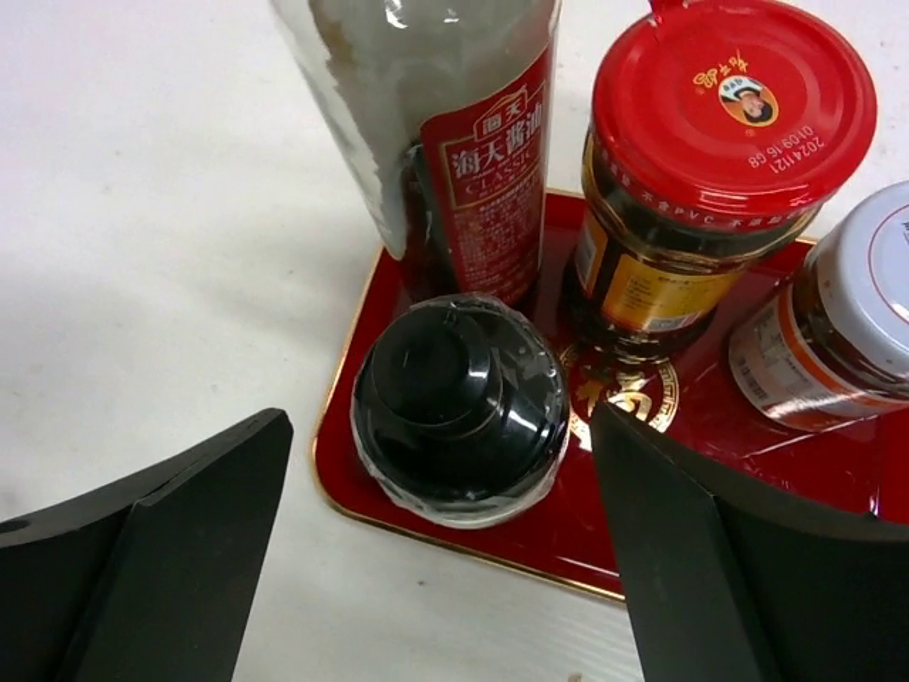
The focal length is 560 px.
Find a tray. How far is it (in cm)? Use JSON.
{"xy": [850, 468], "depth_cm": 22.7}
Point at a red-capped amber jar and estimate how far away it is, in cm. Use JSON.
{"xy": [733, 120], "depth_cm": 12.8}
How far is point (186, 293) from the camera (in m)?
0.29
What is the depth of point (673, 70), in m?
0.13
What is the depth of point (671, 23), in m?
0.14
